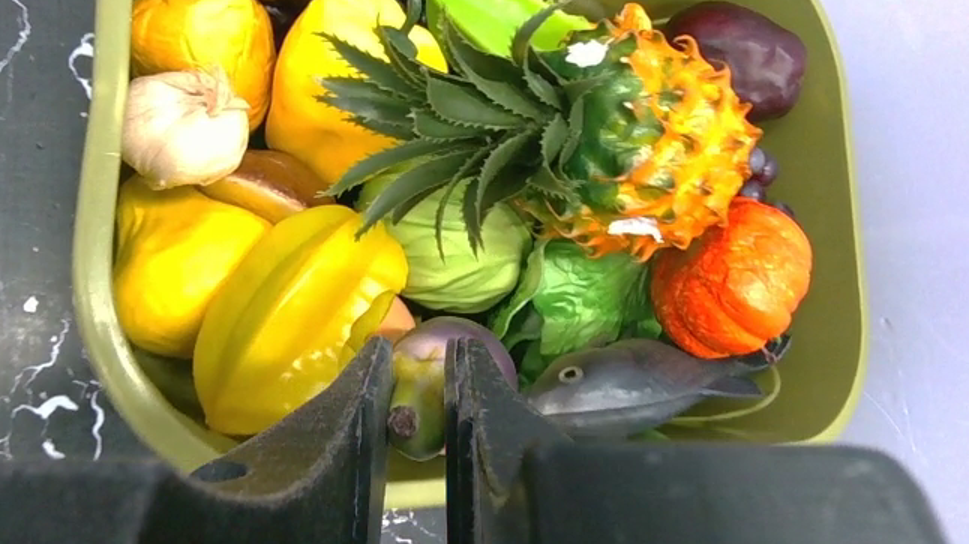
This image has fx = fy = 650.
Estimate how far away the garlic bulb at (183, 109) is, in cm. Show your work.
True size ≈ 4.1 cm
Edge pixels: (180, 70), (189, 183)
Size in pixels = √((189 - 180)² + (183 - 70)²) = 113 px
Depth = focal length · true size / size in pixels = 650 · 4.1 / 113 = 23.6 cm
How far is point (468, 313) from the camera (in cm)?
34.6
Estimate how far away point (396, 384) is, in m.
0.131
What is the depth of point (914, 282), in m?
0.397
